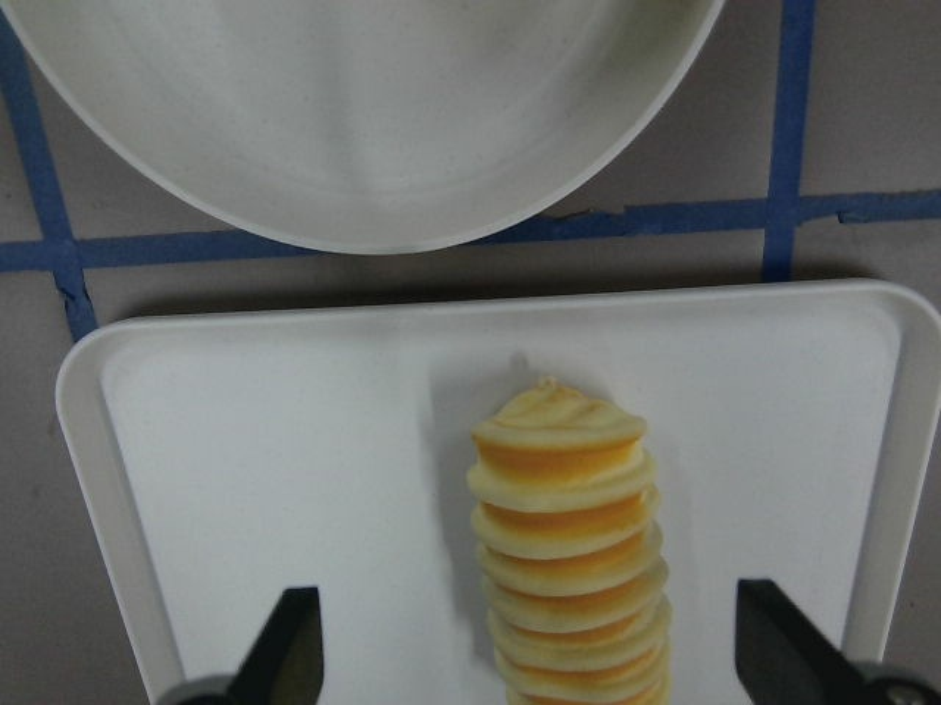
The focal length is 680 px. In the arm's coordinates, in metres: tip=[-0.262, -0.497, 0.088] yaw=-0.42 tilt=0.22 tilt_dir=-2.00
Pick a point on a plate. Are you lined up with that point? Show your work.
Plate: pixel (363, 125)
Spot straight below the gripper: (510, 471)
Gap right in the picture ≈ -0.043 m
Gap up in the picture ≈ 0.106 m
Picture right, in the arm's axes = (cos(yaw), sin(yaw)) = (cos(-0.42), sin(-0.42)) = (0.913, -0.408)
Picture up, in the arm's axes = (-sin(yaw), cos(yaw)) = (0.408, 0.913)
Move = gap right × picture right + gap up × picture up = -0.043 × (0.913, -0.408) + 0.106 × (0.408, 0.913) = (0.004, 0.114) m
Goal = tip + move = (-0.262, -0.497) + (0.004, 0.114) = (-0.258, -0.383) m
Length of the move = √(0.004² + 0.114²) = 0.114 m
Lined up (within 0.02 m)? 0.114 ≥ 0.02, so no
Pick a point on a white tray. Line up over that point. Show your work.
White tray: pixel (259, 454)
Spot straight below the gripper: (510, 471)
Gap right in the picture ≈ -0.092 m
Gap up in the picture ≈ -0.009 m (as if seen from straight overhead; perspective puts the point's pixel above the landing spot)
Picture right, in the arm's axes = (cos(yaw), sin(yaw)) = (cos(-0.42), sin(-0.42)) = (0.913, -0.408)
Picture up, in the arm's axes = (-sin(yaw), cos(yaw)) = (0.408, 0.913)
Move = gap right × picture right + gap up × picture up = -0.092 × (0.913, -0.408) + (-0.009) × (0.408, 0.913) = (-0.088, 0.029) m
Goal = tip + move = (-0.262, -0.497) + (-0.088, 0.029) = (-0.350, -0.468) m
Length of the move = √((-0.088)² + 0.029²) = 0.093 m
Lined up before the move (within 0.02 m)? 0.093 ≥ 0.02, so no
